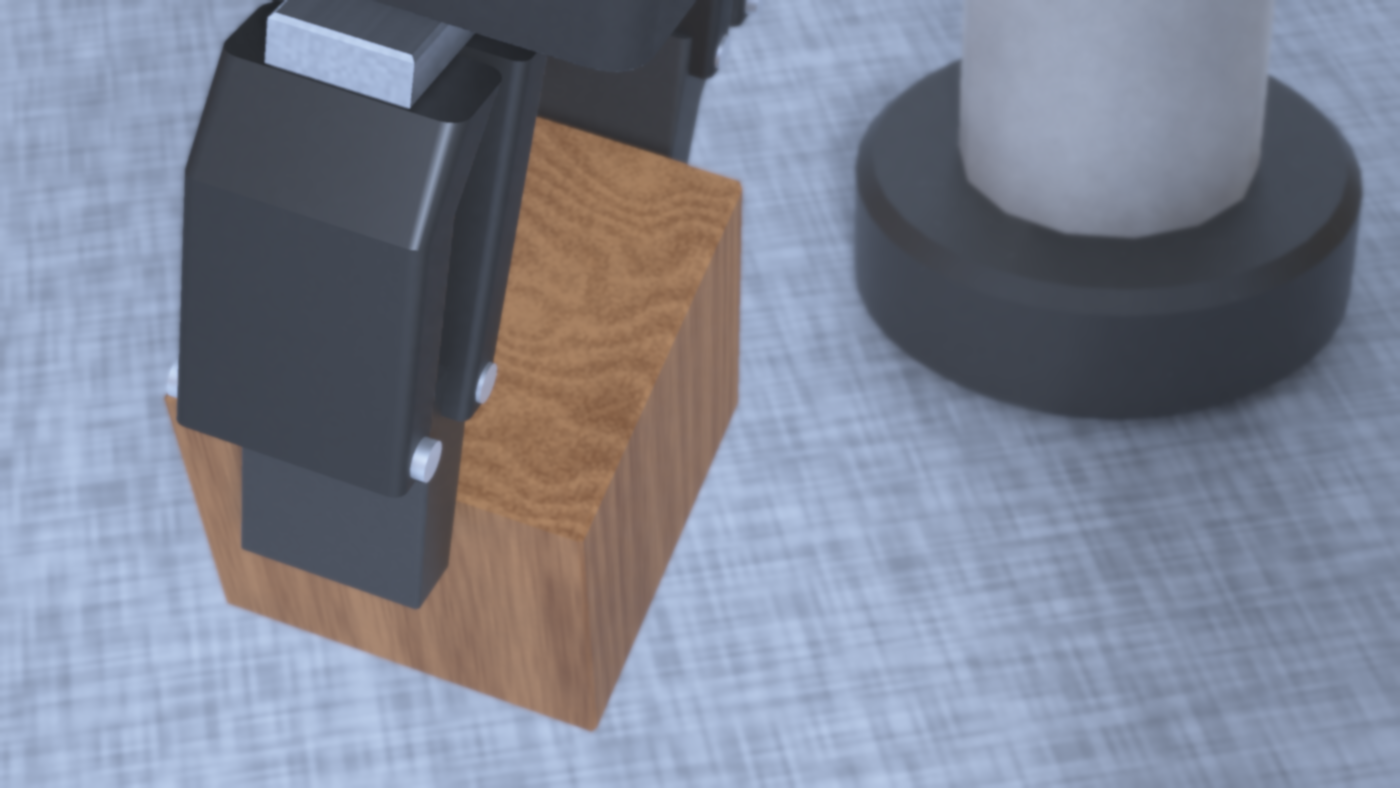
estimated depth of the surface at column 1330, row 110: 29.9 inches
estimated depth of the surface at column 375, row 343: 11.7 inches
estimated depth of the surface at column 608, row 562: 13.9 inches
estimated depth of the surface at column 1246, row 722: 22.9 inches
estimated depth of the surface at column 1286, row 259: 25.5 inches
